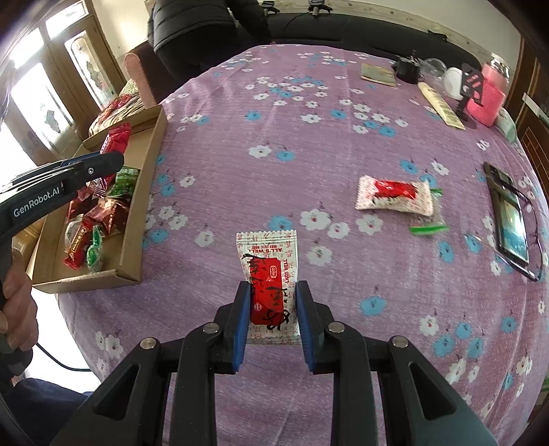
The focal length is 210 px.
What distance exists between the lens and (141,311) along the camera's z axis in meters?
0.156

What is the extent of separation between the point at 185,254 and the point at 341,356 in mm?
161

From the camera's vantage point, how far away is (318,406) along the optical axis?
0.109 m

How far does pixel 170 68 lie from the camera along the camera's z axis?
683 mm

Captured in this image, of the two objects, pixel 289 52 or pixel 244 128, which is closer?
pixel 244 128

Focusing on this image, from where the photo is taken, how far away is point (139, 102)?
4.422 ft

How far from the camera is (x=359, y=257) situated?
162mm

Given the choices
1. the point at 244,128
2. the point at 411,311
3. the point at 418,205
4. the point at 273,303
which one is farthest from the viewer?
the point at 244,128

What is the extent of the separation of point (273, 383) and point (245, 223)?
0.136 meters

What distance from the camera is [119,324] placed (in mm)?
149

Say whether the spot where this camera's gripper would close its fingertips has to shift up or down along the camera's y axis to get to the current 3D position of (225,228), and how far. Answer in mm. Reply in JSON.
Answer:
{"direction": "up", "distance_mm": 40}

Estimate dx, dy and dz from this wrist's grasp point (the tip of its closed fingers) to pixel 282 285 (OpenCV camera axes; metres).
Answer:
(0.004, -0.006, -0.011)

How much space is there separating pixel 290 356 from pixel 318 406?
0.045 metres

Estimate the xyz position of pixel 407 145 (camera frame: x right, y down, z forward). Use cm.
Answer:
(17.4, -11.2, 21.7)

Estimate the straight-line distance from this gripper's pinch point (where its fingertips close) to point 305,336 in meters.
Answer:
0.050

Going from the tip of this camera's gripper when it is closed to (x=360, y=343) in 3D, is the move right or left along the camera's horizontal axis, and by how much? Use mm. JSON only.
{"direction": "right", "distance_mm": 31}

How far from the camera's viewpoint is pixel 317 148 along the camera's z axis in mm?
226

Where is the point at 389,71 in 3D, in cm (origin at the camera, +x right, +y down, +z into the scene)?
(27.3, -37.7, 33.2)

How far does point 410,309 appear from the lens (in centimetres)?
13.5

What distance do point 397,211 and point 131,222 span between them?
257 millimetres

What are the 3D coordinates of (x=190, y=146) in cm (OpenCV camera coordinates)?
(-11.5, -11.9, 26.0)

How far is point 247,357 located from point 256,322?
48mm

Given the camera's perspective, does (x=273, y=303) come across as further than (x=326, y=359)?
Yes

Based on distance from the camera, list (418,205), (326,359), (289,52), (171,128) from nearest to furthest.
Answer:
(326,359) → (418,205) → (171,128) → (289,52)

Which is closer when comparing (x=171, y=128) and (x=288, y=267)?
(x=288, y=267)

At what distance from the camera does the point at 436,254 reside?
0.495 ft

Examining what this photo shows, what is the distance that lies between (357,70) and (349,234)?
41.9cm
